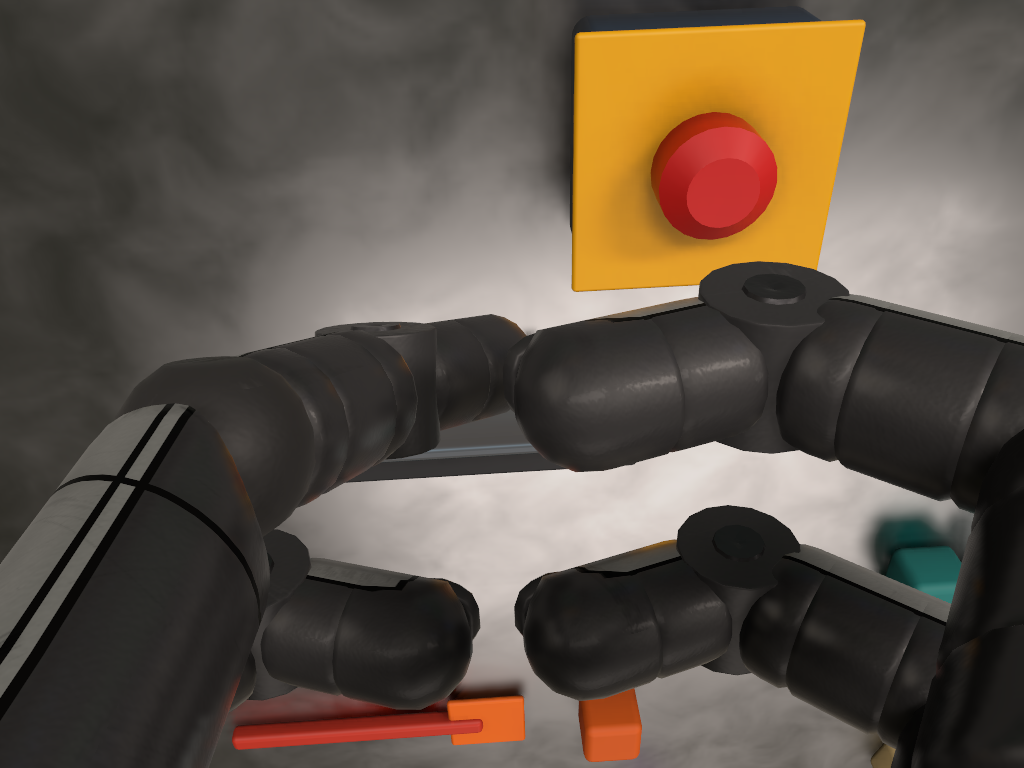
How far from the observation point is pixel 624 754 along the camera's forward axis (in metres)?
0.601

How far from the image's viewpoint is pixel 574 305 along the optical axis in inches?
17.17

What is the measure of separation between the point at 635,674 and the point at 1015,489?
52mm

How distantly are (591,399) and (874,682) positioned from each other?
0.049 metres

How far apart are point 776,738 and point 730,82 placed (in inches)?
21.28

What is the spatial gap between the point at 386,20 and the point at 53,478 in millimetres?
315

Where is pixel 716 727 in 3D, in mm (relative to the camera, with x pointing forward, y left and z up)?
(663, -157, -264)

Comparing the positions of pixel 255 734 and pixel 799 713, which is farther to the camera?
pixel 799 713

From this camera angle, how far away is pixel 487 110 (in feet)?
1.234

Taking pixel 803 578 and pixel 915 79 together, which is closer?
pixel 803 578

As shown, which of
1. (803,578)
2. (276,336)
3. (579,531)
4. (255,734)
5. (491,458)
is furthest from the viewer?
(255,734)

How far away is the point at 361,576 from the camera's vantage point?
4.39 inches

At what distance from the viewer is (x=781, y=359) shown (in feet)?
0.291

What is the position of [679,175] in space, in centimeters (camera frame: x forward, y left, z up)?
(32.4, -6.3, 7.8)

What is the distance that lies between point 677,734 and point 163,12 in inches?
23.28

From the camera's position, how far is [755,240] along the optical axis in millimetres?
366

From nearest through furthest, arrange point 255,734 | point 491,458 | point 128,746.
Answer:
point 128,746
point 491,458
point 255,734

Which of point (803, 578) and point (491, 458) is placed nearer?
point (803, 578)

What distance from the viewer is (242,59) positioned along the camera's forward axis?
0.358 m

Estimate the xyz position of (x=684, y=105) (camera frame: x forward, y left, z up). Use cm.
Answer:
(33.0, -6.6, 10.7)

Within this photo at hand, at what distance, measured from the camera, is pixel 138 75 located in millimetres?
359

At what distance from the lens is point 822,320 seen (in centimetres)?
8.7

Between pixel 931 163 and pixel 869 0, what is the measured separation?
0.086m
